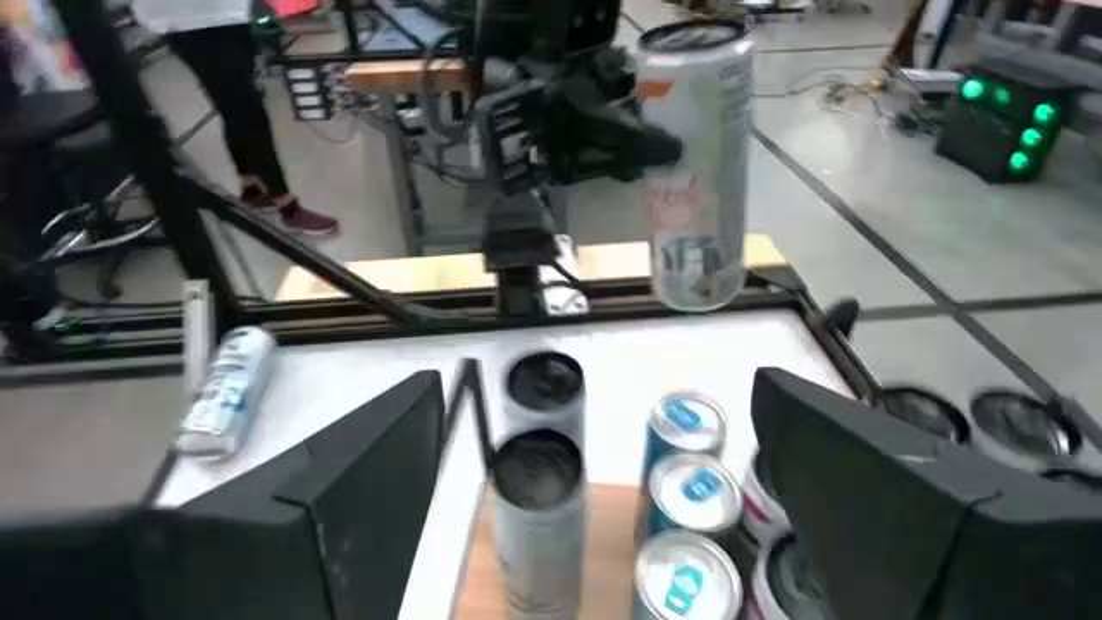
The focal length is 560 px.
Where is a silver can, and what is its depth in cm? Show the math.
Pixel: (686, 574)
Opposite edges: (634, 575), (737, 575)
Apparent size = 737 - 634 = 103 px
Actual size: about 5.3 cm
Depth = focal length * actual size / apparent size = 560 * 5.3 / 103 = 28.8 cm
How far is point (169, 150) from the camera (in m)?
0.548
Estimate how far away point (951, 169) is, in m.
2.753
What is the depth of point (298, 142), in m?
3.160
